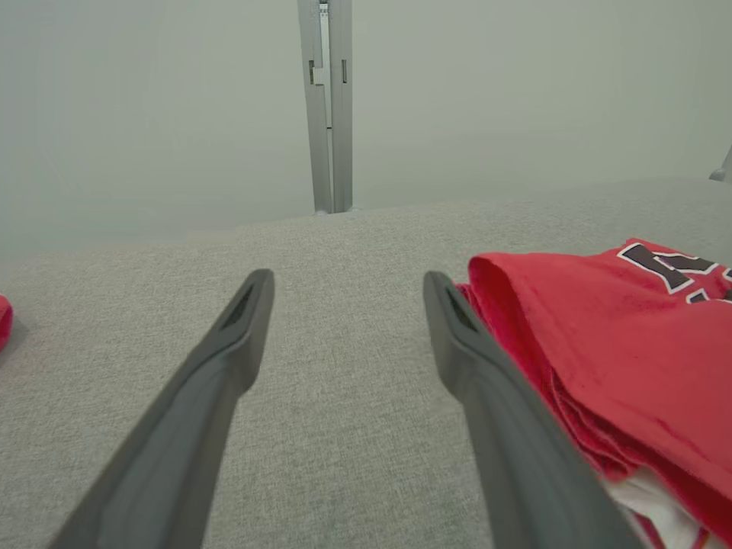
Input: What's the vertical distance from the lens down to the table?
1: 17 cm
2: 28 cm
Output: 1
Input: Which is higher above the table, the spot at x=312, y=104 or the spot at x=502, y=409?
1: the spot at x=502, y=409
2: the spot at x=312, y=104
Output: 1
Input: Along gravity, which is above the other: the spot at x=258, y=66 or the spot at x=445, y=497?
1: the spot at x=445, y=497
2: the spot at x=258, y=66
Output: 2
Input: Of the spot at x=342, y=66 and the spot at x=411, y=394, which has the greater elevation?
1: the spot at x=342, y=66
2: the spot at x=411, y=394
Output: 1
